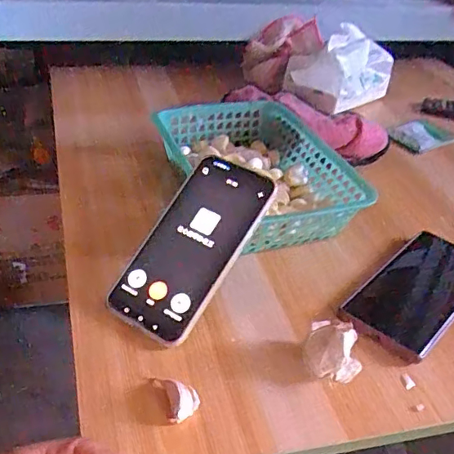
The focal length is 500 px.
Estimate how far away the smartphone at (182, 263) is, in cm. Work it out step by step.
Edge pixels: (243, 166), (138, 329)
True size across the line of sight: about 16.0 cm
Size in pixels = sqrt((243 - 138)^2 + (329 - 166)^2) = 194 px
Depth = focal length * true size / size in pixels = 500 * 16.0 / 194 = 41.2 cm
